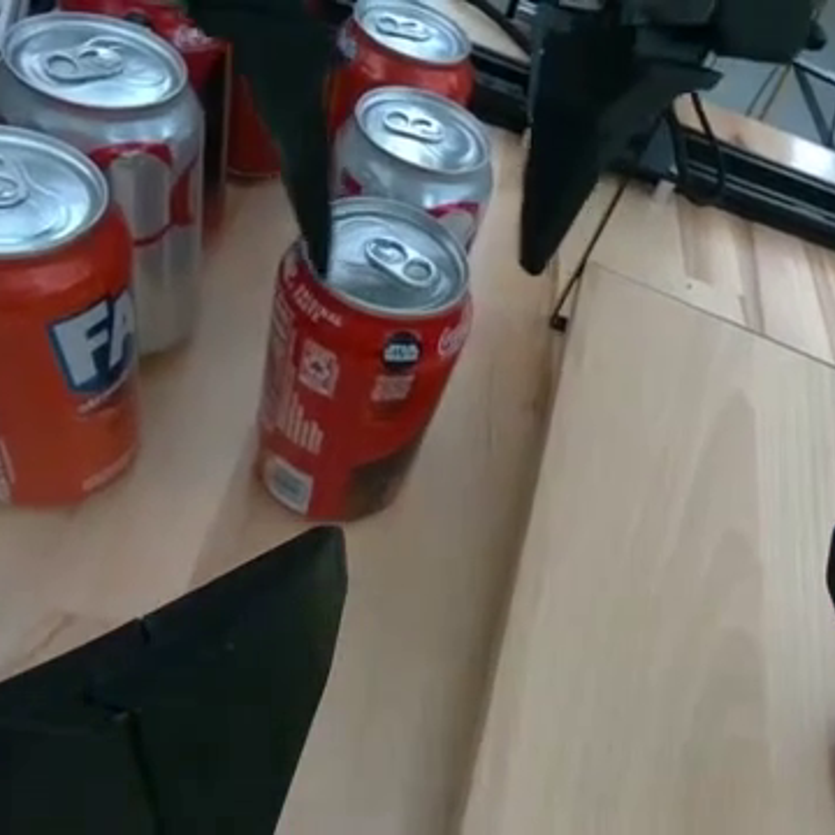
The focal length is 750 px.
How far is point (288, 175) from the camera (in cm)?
19.4
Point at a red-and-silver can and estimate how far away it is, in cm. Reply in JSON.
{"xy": [374, 316], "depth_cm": 22.6}
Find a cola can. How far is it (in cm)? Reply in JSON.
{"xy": [409, 142], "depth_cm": 28.4}
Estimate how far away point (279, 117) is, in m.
0.179
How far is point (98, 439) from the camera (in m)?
0.257
